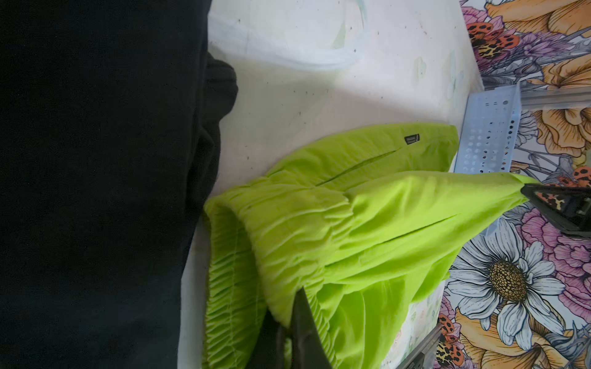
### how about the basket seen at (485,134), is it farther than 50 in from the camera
no

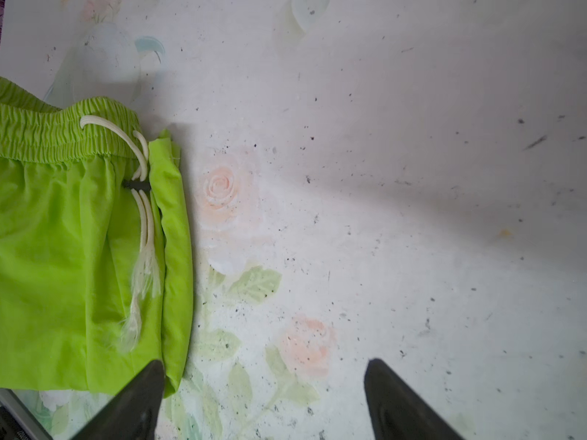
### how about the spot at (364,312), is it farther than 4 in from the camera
yes

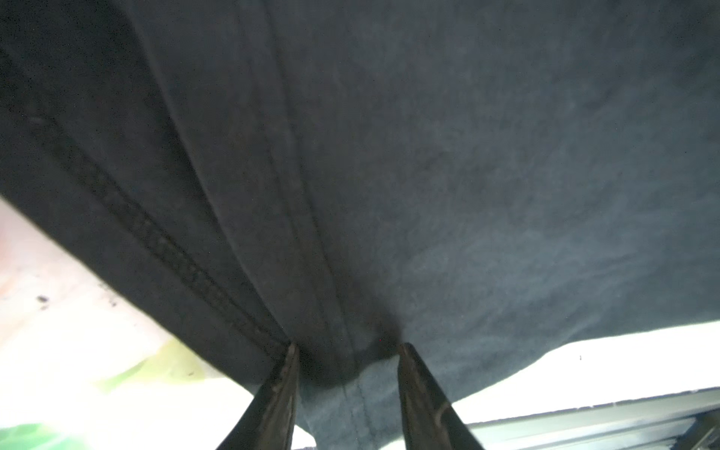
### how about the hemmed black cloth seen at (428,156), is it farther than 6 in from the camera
no

